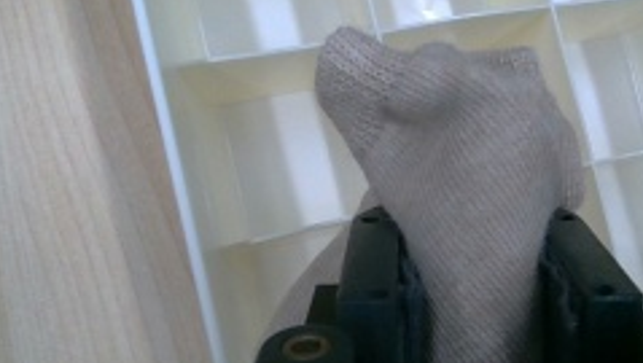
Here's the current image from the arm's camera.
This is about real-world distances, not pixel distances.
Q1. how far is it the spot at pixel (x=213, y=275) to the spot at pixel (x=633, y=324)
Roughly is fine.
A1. 112 millimetres

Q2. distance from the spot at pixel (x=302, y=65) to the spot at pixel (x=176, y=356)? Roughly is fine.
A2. 115 millimetres

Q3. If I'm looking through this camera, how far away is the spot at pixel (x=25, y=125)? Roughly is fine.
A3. 229 millimetres

